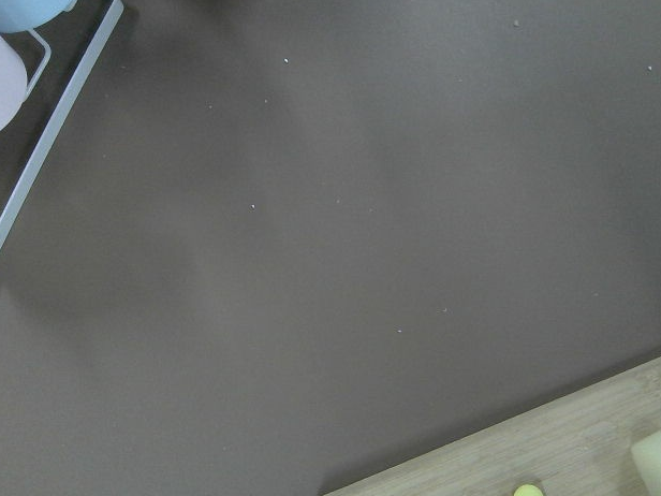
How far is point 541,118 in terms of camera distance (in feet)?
1.246

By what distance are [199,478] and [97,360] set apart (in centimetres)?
10.2

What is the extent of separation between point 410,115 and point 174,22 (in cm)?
18.5

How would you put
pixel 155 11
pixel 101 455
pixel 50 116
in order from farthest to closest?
pixel 155 11 > pixel 50 116 > pixel 101 455

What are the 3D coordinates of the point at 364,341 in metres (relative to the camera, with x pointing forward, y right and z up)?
(0.346, 0.023, -0.065)

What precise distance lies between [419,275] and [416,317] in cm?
3.0

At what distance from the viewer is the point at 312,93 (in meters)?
0.366

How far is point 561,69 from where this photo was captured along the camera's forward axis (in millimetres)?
387

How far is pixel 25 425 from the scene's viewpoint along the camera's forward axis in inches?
12.55

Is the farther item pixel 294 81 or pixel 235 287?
pixel 294 81

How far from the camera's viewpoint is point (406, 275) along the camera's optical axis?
35.4cm

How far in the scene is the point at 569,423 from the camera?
33.3 cm

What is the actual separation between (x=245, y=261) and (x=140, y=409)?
4.65 inches

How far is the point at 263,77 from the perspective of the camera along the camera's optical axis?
36.4 centimetres

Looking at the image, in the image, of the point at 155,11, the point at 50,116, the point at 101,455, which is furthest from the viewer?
the point at 155,11

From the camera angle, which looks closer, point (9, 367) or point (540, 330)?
point (9, 367)

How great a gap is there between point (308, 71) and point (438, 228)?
0.490ft

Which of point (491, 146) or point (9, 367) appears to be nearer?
point (9, 367)

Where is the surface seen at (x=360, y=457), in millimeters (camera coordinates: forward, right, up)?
(335, 20, -141)

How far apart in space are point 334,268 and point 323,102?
12.2 cm

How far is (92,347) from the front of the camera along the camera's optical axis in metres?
0.329

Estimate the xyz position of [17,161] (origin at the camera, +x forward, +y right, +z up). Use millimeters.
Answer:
(336, -210, 58)

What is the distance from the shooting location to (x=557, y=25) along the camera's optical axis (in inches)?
15.42
